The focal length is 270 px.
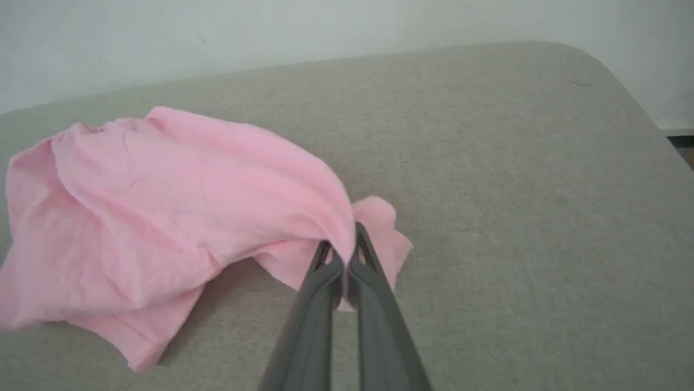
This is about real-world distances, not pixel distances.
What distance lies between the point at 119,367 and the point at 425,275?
0.692 ft

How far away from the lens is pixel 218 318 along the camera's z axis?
17.6 cm

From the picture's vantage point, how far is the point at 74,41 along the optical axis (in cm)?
46.2

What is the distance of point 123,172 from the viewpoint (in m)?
0.191

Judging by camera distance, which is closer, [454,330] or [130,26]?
[454,330]

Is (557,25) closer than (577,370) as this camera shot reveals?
No

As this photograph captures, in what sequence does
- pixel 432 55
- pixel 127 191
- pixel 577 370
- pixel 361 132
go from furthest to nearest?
pixel 432 55
pixel 361 132
pixel 127 191
pixel 577 370

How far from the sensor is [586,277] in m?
0.164

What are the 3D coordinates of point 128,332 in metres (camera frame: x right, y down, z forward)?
(-0.142, 0.077, 0.168)

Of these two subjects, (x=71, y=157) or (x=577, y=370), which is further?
(x=71, y=157)

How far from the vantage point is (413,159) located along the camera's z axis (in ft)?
0.733

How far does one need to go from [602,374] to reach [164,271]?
0.259 metres

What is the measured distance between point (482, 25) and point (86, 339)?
23.58 inches

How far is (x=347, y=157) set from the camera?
0.758 feet

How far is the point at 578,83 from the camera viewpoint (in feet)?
0.867

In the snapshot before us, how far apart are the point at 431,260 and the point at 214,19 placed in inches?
19.98

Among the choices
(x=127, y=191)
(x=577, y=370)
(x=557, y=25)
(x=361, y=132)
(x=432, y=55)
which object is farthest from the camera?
(x=557, y=25)

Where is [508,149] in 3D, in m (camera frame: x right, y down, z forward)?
(0.135, -0.055, 0.222)

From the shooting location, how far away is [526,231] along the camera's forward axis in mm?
184

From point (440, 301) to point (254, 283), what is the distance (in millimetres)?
125

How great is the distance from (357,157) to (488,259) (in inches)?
5.06

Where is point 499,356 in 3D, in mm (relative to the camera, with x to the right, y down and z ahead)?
(87, 82, 150)

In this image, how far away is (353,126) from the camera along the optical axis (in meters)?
0.252
